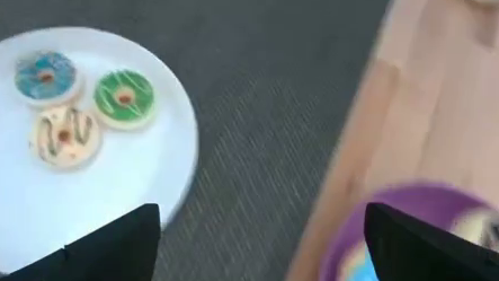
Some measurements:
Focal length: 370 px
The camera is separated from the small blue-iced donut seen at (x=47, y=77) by 0.281 meters.
